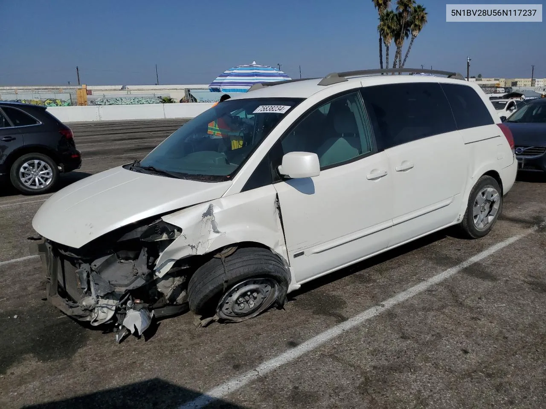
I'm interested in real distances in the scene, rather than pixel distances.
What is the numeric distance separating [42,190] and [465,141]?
7.12 meters

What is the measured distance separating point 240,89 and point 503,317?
12.5m

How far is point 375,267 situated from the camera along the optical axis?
14.4ft

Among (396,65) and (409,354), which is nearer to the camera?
(409,354)

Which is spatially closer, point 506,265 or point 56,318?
point 56,318

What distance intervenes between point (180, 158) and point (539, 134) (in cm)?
684

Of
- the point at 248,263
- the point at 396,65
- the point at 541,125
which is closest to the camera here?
the point at 248,263

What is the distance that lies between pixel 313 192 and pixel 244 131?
779 millimetres

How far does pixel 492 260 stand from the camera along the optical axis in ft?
14.7

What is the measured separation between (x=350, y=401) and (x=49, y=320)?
2463 millimetres

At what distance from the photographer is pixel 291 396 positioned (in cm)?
262

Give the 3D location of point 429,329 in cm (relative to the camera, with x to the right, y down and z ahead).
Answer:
(114, 91, 326)

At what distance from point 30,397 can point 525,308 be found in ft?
11.6

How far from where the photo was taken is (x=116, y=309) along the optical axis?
305 cm

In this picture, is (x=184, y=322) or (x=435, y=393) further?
(x=184, y=322)

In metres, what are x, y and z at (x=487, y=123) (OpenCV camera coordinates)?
(2.35, -0.89, 4.90)

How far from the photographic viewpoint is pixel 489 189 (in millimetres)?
4891

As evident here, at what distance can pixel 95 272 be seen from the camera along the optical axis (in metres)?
3.03

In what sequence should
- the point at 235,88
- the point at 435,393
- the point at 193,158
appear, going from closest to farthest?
the point at 435,393 < the point at 193,158 < the point at 235,88

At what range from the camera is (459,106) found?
469cm

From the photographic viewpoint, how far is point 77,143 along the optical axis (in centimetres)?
1684

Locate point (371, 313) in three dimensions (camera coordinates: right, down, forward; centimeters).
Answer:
(77, 86, 352)

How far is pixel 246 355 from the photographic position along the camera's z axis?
3.02 metres
